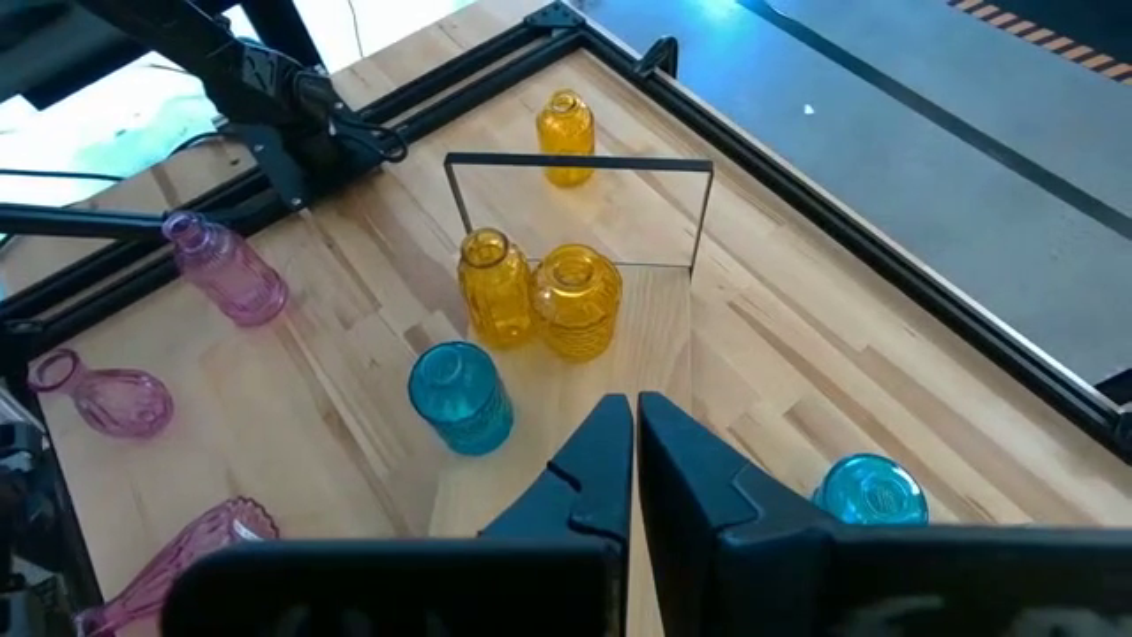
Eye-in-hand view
Query: How wide must the gripper open to fit around the yellow vase @ 575,282 in metres?
Result: Width-wise, the yellow vase @ 575,282 comes in at 0.069 meters.
Query: narrower than 0.023 meters, the round amber vase @ 492,259?
Result: Nope.
Query: Estimate how far from the lens the ribbed pink vase @ 234,522 is. Measure in metres.
Result: In this image, the depth of the ribbed pink vase @ 234,522 is roughly 0.434 meters.
Query: How far into the scene is the yellow vase @ 575,282, counting from the camera in metres?
Result: In this image, the depth of the yellow vase @ 575,282 is roughly 0.419 meters.
Query: How far does the camera sit from the round amber vase @ 492,259 in metres?
Result: Along the camera's viewing axis, the round amber vase @ 492,259 is 0.423 meters out.
